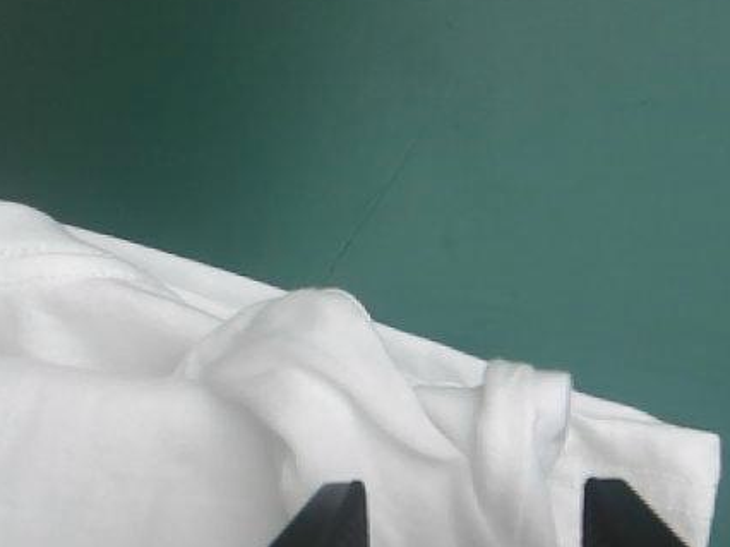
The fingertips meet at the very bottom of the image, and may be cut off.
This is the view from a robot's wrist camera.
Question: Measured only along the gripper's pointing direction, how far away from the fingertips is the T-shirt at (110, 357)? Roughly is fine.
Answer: 67mm more.

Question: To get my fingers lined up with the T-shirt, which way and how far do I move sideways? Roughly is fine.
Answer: About 77mm to the left.

